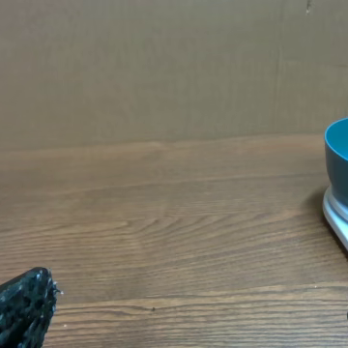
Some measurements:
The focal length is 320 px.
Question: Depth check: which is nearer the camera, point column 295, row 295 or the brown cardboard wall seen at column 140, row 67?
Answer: Point column 295, row 295.

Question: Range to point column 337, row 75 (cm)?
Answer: Approx. 55.4 cm.

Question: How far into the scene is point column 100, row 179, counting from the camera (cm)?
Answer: Approx. 50.7 cm.

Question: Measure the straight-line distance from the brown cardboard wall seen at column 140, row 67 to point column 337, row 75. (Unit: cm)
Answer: Approx. 36.2 cm.

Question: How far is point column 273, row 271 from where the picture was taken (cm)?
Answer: Approx. 30.8 cm.

